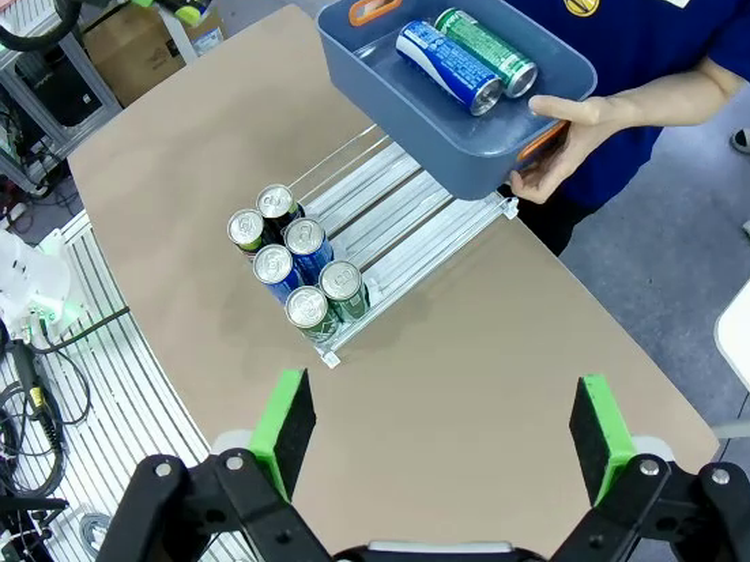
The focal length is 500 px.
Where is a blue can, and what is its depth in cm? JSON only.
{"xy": [464, 78], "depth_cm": 52.4}
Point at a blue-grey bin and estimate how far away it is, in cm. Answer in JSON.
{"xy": [433, 125], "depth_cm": 46.5}
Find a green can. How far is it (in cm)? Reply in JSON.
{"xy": [515, 68], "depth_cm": 52.3}
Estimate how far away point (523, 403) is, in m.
0.68
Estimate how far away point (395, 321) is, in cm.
71.8
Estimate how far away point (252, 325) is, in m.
0.71
